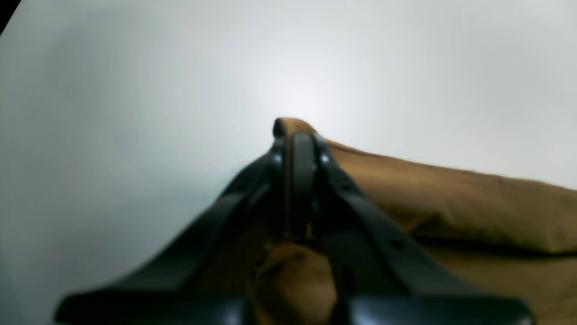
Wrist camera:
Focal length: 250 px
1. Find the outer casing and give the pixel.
No outer casing visible
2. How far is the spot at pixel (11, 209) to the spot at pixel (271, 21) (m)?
Approx. 0.255m
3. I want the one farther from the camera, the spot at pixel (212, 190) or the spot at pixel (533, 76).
The spot at pixel (533, 76)
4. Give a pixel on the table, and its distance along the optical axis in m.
(135, 90), 0.204m
